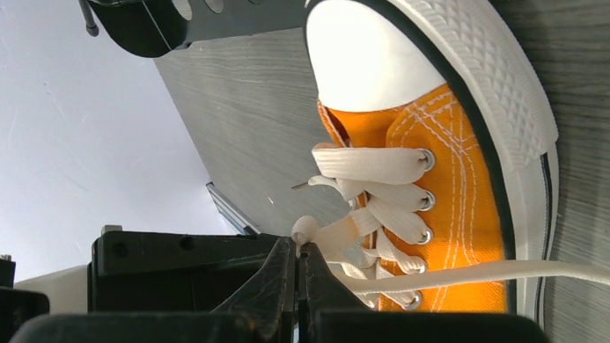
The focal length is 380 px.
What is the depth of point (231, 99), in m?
0.395
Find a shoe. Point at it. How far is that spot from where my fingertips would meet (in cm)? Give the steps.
Where the fingertips would meet: at (298, 243), depth ~ 14.9 cm
Shoe: at (440, 158), depth ~ 12.8 cm
Ahead = object depth - fingertip depth = 12.8 - 14.9 = -2.1 cm
Right of the fingertips ~ 4.8 cm
Down from the fingertips ~ -3.1 cm
Distance = sqrt(ahead**2 + right**2 + down**2) = sqrt((-2.1)**2 + 4.8**2 + (-3.1)**2) = 6.1 cm
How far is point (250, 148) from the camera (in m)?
0.428
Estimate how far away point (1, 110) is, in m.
0.610
